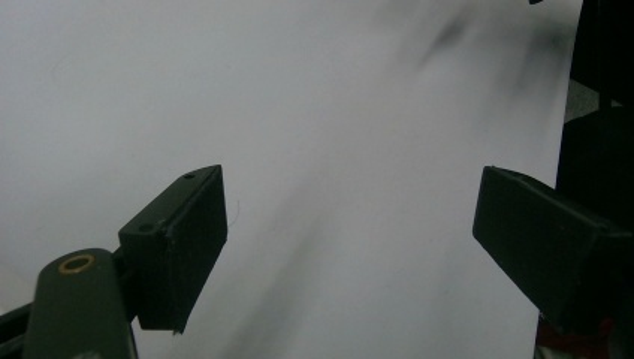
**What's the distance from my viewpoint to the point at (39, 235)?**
159 millimetres

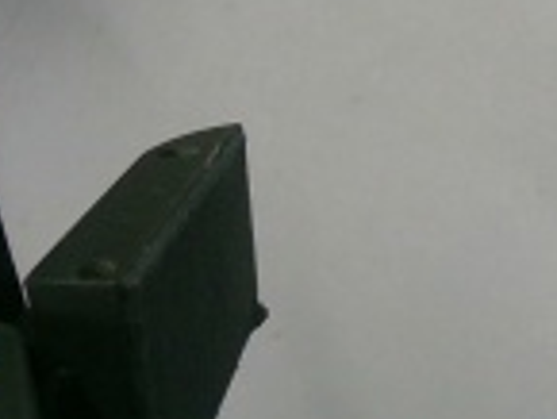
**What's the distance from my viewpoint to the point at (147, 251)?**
78 millimetres

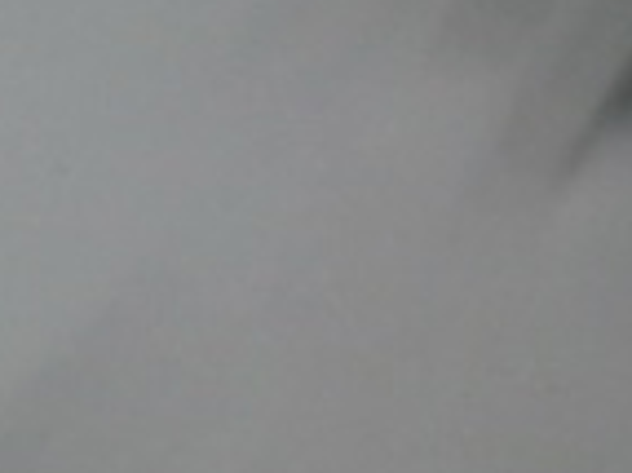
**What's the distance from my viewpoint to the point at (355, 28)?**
338 millimetres

